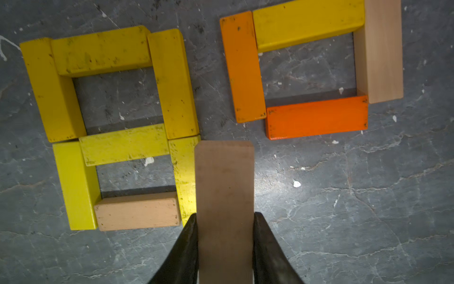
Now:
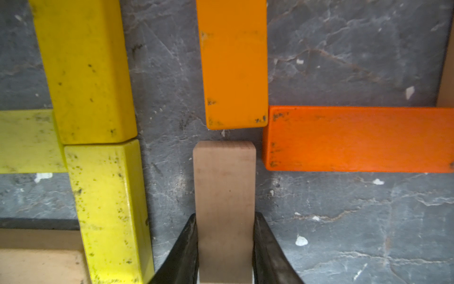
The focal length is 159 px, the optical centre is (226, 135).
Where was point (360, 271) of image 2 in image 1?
[336, 200]
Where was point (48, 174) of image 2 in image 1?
[151, 160]
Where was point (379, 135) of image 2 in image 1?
[323, 114]
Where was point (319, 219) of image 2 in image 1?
[305, 168]
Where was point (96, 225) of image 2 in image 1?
[184, 181]
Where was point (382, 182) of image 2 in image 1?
[337, 142]
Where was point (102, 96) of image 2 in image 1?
[187, 113]
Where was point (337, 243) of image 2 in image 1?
[319, 183]
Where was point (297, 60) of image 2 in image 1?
[278, 83]
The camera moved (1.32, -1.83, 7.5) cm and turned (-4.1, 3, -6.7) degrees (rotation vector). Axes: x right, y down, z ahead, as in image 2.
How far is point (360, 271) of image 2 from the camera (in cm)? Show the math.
Same point in image 1: (336, 200)
Lens distortion: small, but non-square pixels can throw off triangulation
Depth: about 10.3 cm
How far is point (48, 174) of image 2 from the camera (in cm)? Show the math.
Same point in image 1: (151, 160)
Lens distortion: small
With the camera's turn undone = (151, 160) rotated by (4.1, -3, 6.7) degrees = (139, 139)
Parallax in x = 139 - 48 = 91 px
Pixels from centre = 139 - 226 = -87 px
Depth = (focal length * move right - pixels from centre * move ahead) / parallax = (159 * 1.32 - (-87) * 7.5) / 91 = (209.88 - (-652.5)) / 91 = 862.38 / 91 = 9.5 cm
